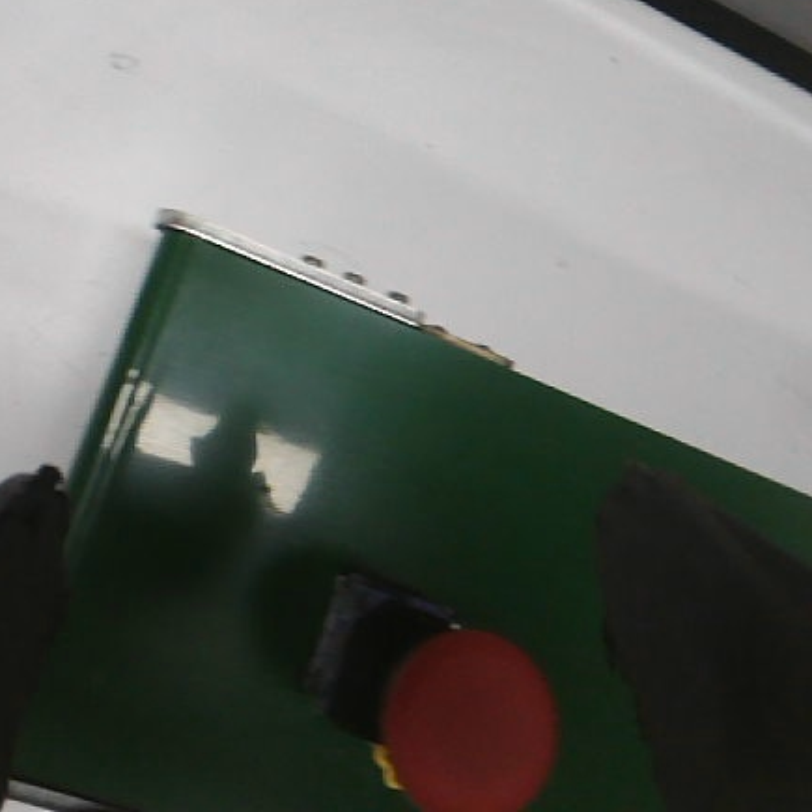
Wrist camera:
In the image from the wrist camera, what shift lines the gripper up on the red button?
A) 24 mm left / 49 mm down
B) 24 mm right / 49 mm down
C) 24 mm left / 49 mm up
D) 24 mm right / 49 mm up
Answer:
B
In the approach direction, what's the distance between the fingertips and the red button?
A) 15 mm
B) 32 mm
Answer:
B
